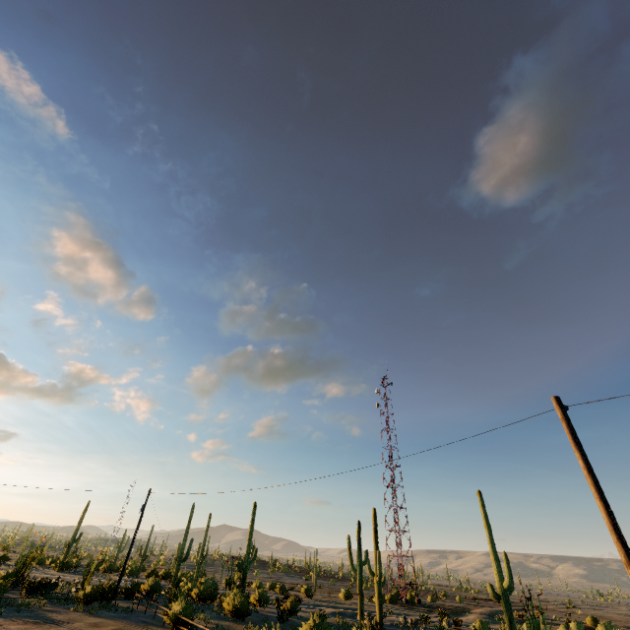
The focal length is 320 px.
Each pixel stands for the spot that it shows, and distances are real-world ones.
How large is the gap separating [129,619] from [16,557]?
92.4m

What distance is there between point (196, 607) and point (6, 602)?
15.1 meters

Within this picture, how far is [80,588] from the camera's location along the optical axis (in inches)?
1214

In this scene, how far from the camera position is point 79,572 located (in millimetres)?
59281

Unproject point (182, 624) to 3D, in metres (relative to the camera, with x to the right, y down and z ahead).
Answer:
(-8.58, 20.06, 20.41)

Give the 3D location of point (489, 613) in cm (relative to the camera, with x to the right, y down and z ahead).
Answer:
(3782, 6467, 6819)

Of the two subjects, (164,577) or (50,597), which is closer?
(50,597)

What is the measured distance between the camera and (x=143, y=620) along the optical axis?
22.9m

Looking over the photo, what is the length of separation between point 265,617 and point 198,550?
76.6 ft

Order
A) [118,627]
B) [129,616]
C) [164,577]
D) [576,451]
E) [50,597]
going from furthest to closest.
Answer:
1. [164,577]
2. [50,597]
3. [129,616]
4. [118,627]
5. [576,451]

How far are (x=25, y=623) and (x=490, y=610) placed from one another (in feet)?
314

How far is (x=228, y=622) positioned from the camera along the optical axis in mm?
25219

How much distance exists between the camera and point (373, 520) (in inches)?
1407

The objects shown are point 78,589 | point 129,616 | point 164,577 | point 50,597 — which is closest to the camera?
point 129,616

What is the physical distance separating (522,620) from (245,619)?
67298mm

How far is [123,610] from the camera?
24984mm

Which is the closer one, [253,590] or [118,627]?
[118,627]

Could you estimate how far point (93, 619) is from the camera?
849 inches

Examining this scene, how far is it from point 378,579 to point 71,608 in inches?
1044

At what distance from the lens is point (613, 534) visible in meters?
6.66

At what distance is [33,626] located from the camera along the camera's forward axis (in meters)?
18.0

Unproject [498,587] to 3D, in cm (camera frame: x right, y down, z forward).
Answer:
(1371, 2032, 2352)

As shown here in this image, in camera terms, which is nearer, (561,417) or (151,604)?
(561,417)
